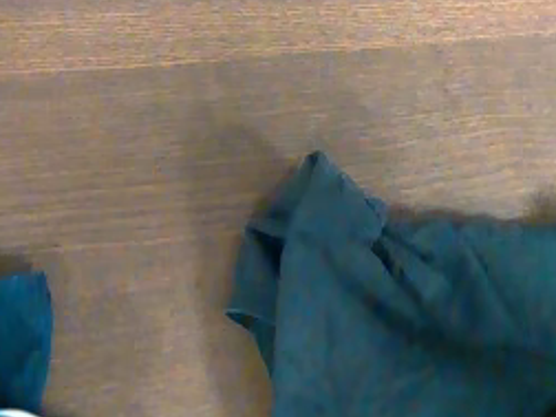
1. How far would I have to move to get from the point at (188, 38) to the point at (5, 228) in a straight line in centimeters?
15.1
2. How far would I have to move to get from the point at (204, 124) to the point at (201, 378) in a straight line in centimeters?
14.7
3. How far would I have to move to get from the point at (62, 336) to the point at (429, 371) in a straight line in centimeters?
20.8
